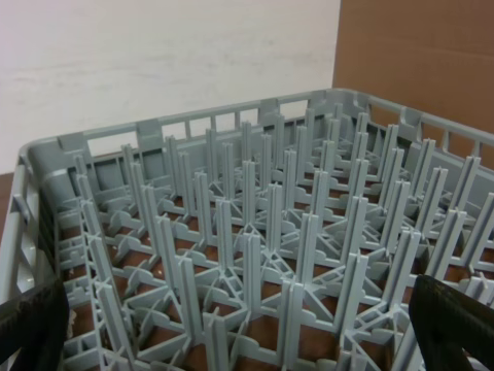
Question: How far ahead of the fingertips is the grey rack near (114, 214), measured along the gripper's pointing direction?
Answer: 265 mm along the approach axis.

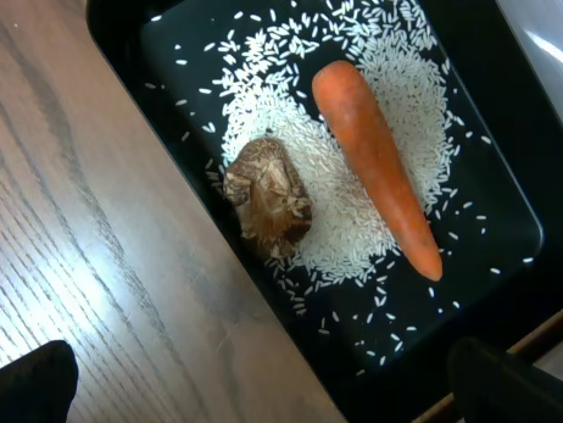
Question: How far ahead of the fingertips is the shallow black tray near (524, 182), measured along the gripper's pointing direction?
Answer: 166 mm along the approach axis.

